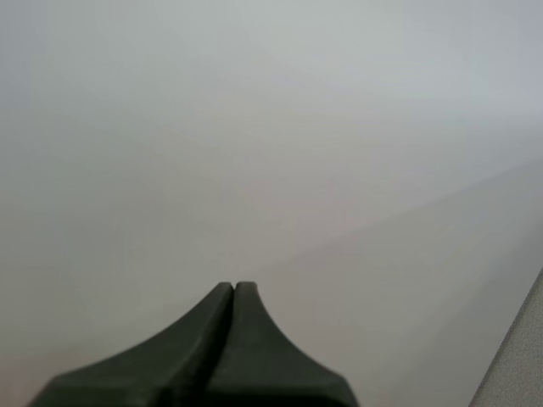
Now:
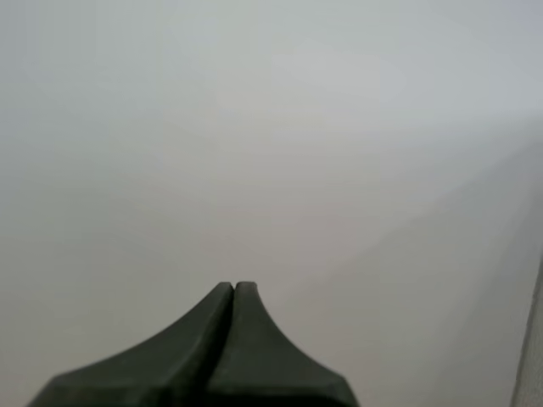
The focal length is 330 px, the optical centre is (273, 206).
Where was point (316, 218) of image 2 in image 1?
[319, 182]
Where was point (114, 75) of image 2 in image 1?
out of view
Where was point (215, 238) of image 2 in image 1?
[201, 183]
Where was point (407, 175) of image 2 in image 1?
[430, 155]
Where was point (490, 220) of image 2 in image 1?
[503, 221]
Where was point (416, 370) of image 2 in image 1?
[386, 357]
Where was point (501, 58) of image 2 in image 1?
out of view
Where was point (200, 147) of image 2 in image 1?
[203, 73]
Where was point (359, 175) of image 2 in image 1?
[377, 144]
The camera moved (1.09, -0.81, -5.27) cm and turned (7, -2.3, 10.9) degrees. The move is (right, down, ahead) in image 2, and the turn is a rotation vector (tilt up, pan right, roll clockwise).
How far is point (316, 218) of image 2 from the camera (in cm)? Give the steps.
Same point in image 1: (319, 182)
Lens distortion: small
Corrected for the turn = (319, 182) rotated by (-7, 2.3, -10.9) degrees = (331, 213)
Disparity in x = 331 − 316 = 15 px
Pixels from centre = 331 − 273 = 58 px
Depth = (focal length × move right − pixels from centre × move ahead) / disparity = (330 × 1.09 − 58 × (-5.27)) / 15 = (359.7 − (-305.66)) / 15 = 665.36 / 15 = 44.4 cm
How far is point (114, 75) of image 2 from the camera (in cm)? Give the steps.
Same point in image 1: out of view, so can't triangulate
Depth by eye ≈ 39.7 cm
